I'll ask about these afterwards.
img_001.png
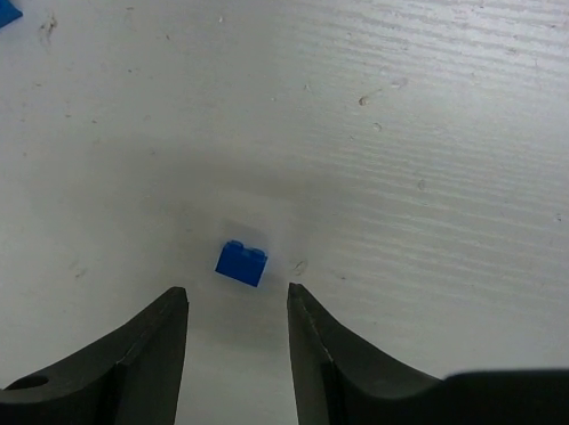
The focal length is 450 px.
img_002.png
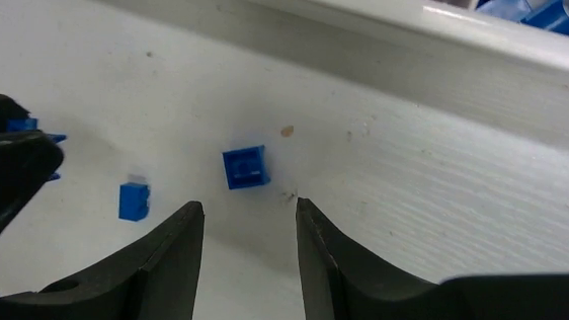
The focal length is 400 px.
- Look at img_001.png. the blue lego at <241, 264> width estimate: 1.6 cm
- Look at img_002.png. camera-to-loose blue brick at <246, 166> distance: 16.1 cm
